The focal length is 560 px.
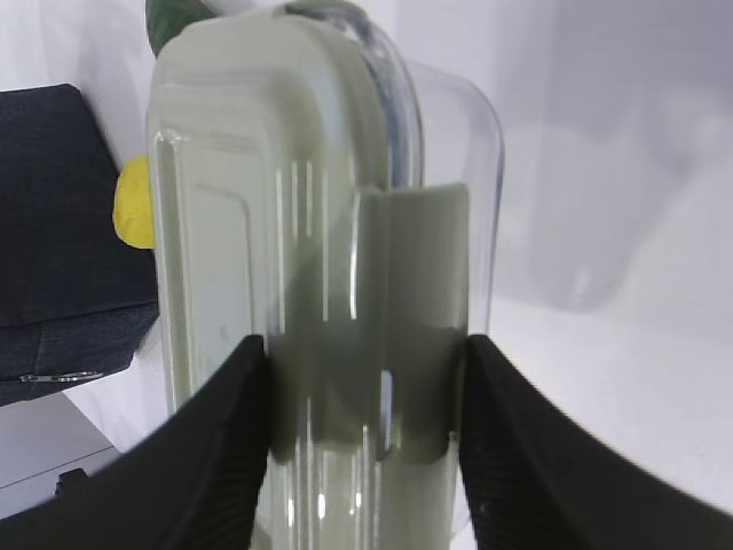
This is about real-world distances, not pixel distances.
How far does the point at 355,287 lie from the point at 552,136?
0.120m

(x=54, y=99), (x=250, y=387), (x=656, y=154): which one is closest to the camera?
(x=250, y=387)

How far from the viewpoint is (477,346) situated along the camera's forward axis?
0.355 ft

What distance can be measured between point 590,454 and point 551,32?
0.145m

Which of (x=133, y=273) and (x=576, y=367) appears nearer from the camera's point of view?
(x=576, y=367)

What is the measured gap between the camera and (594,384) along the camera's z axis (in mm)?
188

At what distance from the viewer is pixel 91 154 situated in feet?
1.484

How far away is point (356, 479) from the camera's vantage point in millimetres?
100

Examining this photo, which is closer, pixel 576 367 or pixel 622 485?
pixel 622 485

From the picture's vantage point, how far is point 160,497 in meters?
0.065

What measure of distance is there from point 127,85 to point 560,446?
0.436 meters

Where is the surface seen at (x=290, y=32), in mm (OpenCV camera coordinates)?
(-14, -38, 98)

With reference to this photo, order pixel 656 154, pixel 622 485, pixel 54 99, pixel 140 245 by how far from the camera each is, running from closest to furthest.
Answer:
pixel 622 485, pixel 656 154, pixel 140 245, pixel 54 99

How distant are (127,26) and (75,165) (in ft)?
0.368

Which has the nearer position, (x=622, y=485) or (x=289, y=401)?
(x=622, y=485)

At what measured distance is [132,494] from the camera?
2.59 inches

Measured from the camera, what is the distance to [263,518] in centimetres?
12.2

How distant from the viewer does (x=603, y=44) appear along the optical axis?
168mm

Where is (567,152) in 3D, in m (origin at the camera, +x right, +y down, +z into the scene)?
(0.064, -0.033, 0.182)

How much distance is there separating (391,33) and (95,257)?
28.7cm

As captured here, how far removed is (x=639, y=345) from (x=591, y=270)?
0.088 feet

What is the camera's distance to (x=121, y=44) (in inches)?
16.65

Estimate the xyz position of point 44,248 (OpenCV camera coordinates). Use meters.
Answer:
(-0.224, -0.004, 0.390)
